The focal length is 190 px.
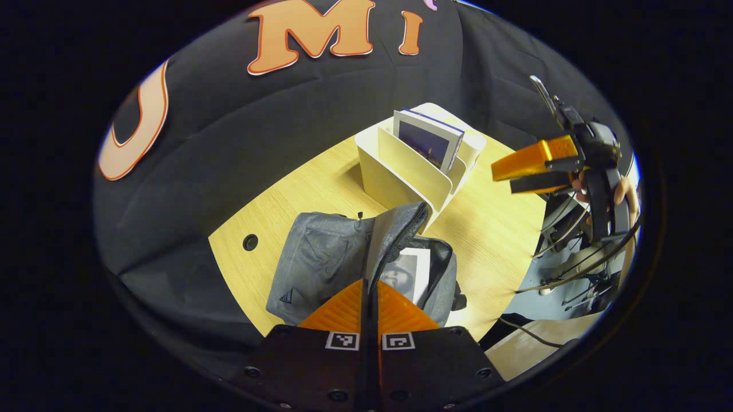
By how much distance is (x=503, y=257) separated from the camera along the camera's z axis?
37.9 cm

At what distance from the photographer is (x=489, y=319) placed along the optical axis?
0.295 m

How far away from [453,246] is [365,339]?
414 millimetres

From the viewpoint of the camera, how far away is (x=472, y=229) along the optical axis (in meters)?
0.434

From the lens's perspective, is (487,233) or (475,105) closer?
(487,233)

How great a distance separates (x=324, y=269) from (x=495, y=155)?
0.780 m

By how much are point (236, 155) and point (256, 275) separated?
352 mm

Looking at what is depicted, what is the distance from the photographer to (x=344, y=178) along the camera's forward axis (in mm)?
557

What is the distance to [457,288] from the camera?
34.8 cm

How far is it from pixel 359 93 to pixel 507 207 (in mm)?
642

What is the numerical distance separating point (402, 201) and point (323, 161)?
1.155 ft

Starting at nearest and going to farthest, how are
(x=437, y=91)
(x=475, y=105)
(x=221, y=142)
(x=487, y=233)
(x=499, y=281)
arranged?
(x=221, y=142)
(x=499, y=281)
(x=487, y=233)
(x=437, y=91)
(x=475, y=105)

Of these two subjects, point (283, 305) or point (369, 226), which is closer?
point (283, 305)

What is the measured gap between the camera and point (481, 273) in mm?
366

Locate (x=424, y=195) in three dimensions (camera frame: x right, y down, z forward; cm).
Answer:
(15.7, -4.3, 46.2)

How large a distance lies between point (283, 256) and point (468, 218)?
19.48 inches

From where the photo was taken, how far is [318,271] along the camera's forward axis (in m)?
0.366

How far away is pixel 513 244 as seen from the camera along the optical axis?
394 mm

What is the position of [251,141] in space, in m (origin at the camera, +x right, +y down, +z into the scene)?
(-0.281, -0.193, 0.363)

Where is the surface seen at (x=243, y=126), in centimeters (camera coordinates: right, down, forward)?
(-27.9, -21.9, 31.2)

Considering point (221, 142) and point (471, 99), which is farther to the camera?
point (471, 99)

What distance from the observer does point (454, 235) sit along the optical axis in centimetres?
42.9

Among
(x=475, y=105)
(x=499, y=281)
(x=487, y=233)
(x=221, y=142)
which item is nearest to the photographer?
(x=221, y=142)
